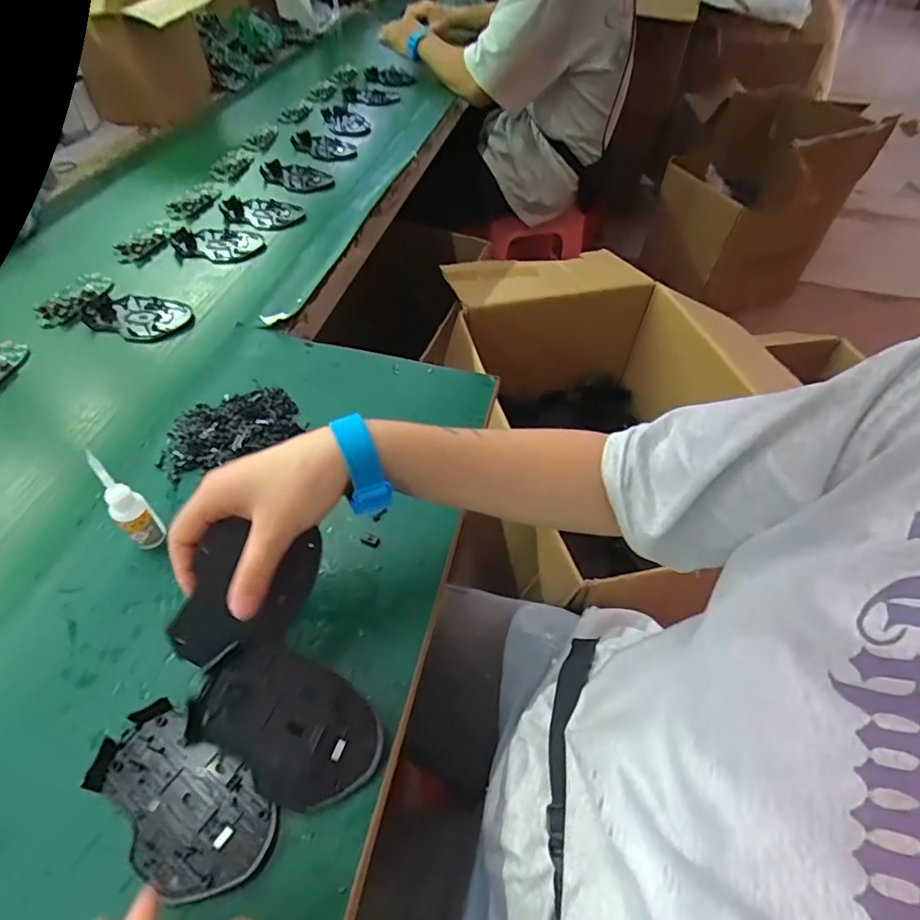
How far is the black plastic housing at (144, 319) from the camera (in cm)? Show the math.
Edges: (81, 315), (194, 323)
Actual span ≈ 13.0 cm
Span in the image = √((194 - 81)² + (323 - 315)²) = 113 px
Focal length ≈ 520 px
Distance = focal length × actual span / span in the image = 520 × 13.0 / 113 = 59.8 cm
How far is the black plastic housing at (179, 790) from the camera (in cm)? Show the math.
Edges: (128, 715), (250, 878)
Actual span ≈ 11.9 cm
Span in the image = √((250 - 128)² + (878 - 715)²) = 204 px
Distance = focal length × actual span / span in the image = 520 × 11.9 / 204 = 30.3 cm
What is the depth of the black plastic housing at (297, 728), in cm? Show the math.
Edges: (212, 668), (367, 782)
Actual span ≈ 11.9 cm
Span in the image = √((367 - 212)² + (782 - 668)²) = 192 px
Distance = focal length × actual span / span in the image = 520 × 11.9 / 192 = 32.2 cm
